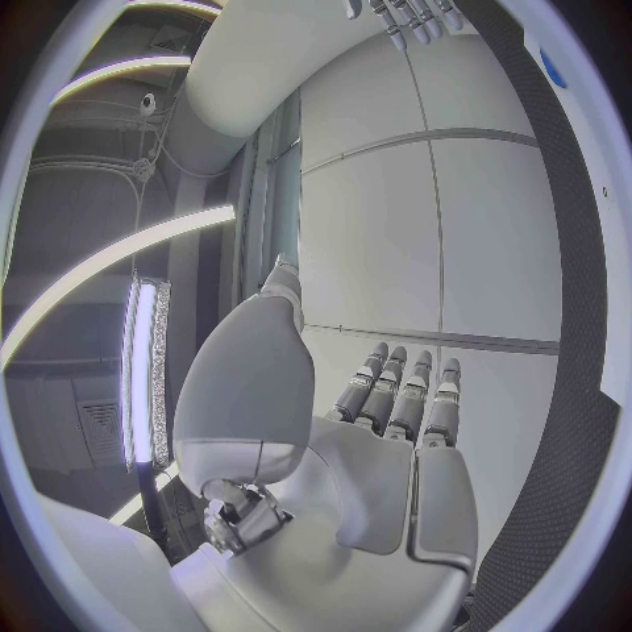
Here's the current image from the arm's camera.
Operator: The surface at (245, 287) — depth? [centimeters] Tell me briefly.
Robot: In this image, the depth of the surface at (245, 287) is roughly 144.7 cm.
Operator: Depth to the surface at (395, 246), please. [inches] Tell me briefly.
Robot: The distance between the lens and the surface at (395, 246) is 24.8 in.
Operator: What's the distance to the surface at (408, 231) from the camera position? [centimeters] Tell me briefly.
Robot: The surface at (408, 231) lies at roughly 60.0 cm from the camera.
